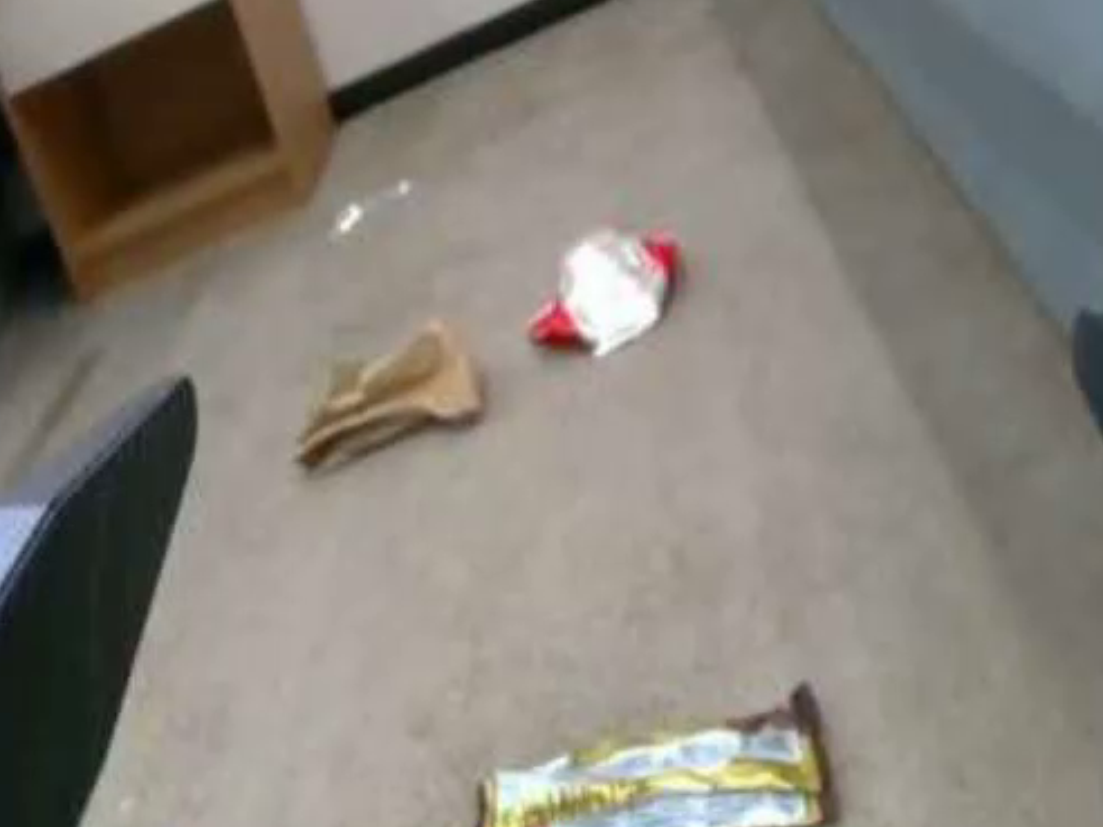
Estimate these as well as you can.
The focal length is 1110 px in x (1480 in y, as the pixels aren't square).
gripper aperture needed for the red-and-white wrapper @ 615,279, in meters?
In reality, the red-and-white wrapper @ 615,279 is 0.100 m wide.

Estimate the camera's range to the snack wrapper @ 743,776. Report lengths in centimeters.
The snack wrapper @ 743,776 lies at roughly 60.6 cm from the camera.

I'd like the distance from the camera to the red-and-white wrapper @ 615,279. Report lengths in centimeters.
The distance from the camera to the red-and-white wrapper @ 615,279 is 105.4 cm.

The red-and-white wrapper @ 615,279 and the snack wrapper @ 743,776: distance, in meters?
Taking depth into account, the red-and-white wrapper @ 615,279 and the snack wrapper @ 743,776 are 0.492 m apart.

